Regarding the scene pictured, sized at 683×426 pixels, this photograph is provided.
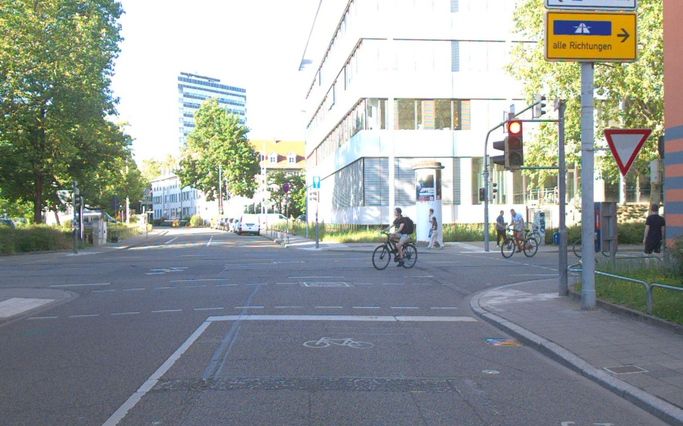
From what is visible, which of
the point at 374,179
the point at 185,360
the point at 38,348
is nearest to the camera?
the point at 185,360

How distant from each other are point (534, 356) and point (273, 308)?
17.1 ft

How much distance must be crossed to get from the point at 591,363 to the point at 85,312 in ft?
29.4

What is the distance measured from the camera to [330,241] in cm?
4225

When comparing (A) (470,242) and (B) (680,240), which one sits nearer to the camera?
(B) (680,240)

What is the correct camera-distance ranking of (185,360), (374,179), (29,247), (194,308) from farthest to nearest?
(374,179) → (29,247) → (194,308) → (185,360)

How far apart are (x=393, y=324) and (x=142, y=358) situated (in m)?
3.99

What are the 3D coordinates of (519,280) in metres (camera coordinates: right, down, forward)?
(4.39, 1.60, 17.51)

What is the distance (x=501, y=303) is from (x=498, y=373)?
18.6ft

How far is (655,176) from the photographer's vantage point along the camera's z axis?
742 inches

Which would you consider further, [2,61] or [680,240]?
[2,61]

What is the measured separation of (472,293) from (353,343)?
21.4 feet

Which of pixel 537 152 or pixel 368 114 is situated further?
pixel 368 114

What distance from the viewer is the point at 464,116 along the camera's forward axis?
4812 centimetres

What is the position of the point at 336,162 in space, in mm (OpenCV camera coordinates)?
(-383, -4122, 60712)

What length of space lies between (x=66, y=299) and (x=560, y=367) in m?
11.1

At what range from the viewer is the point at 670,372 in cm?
704

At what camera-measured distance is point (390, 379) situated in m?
7.03

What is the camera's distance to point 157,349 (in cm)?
865

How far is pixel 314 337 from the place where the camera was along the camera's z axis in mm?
9380

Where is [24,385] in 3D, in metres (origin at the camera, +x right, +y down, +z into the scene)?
(-3.16, 1.65, 7.10)

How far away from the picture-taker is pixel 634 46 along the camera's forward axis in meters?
11.2

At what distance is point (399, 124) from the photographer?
171 feet
